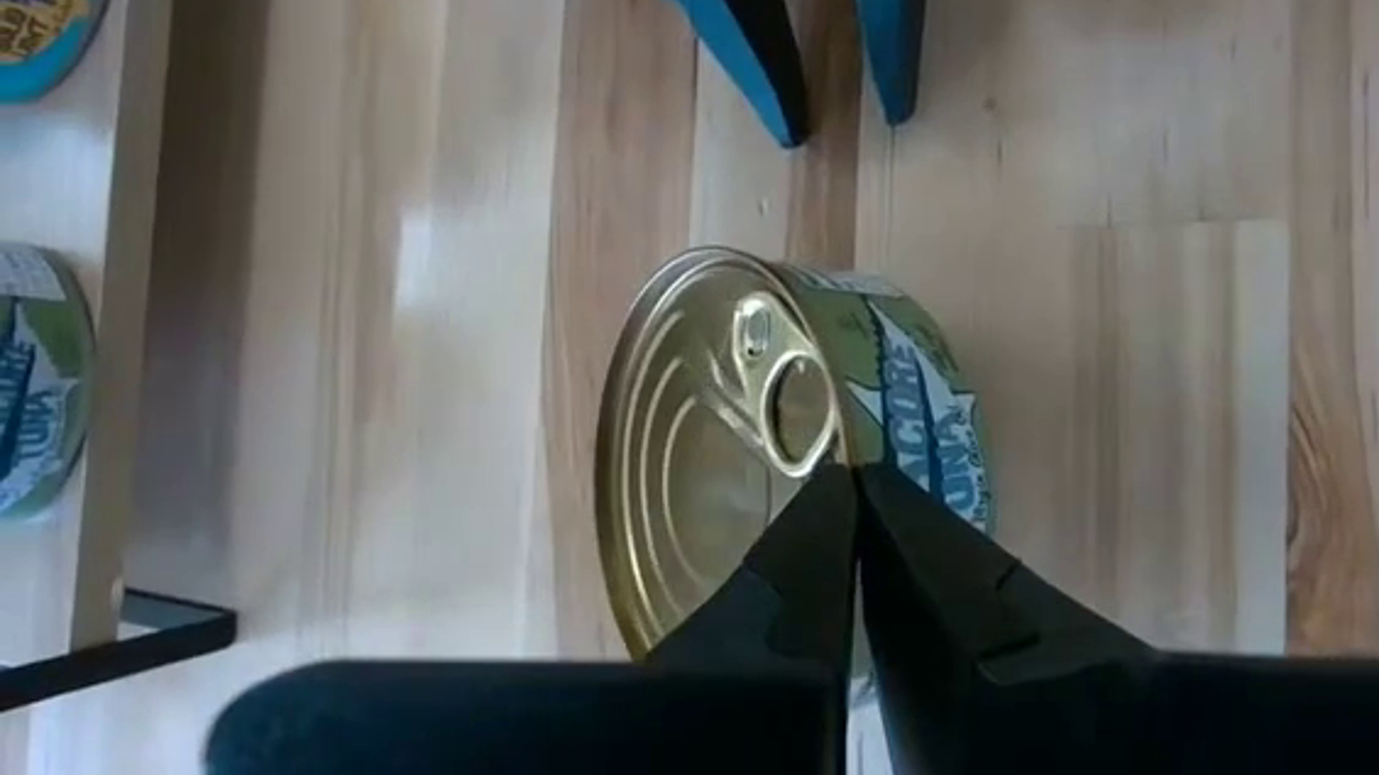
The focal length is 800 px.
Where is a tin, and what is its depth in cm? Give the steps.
Location: (45, 323)
Edges: (46, 253), (46, 509)
Size in the image = 509 - 253 = 256 px
Physical size ≈ 7.0 cm
Depth = focal length × physical size / size in the image = 800 × 7.0 / 256 = 21.9 cm
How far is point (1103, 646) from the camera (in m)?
0.06
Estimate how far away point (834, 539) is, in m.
0.08
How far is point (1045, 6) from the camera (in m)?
0.17
